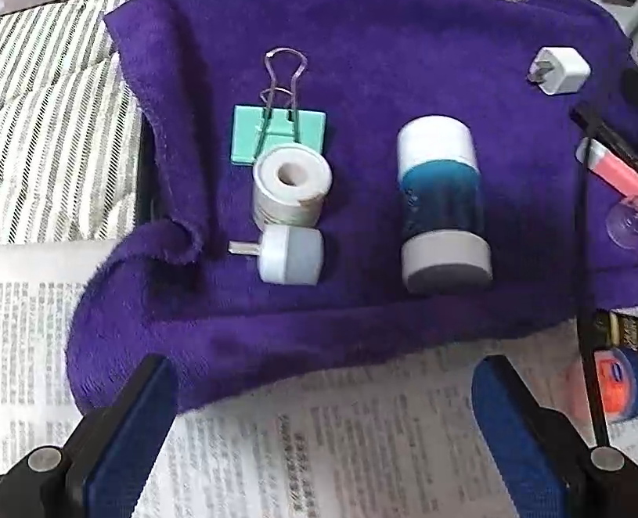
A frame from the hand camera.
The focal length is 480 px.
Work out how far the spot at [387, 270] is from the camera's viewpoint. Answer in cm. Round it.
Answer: approx. 21 centimetres
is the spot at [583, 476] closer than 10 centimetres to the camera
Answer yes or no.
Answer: yes
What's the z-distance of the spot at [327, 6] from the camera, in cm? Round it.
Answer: approx. 26 centimetres
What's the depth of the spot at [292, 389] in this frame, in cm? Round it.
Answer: approx. 18 centimetres
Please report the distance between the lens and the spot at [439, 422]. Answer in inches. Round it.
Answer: approx. 7 inches
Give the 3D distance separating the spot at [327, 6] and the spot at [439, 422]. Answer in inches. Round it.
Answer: approx. 9 inches
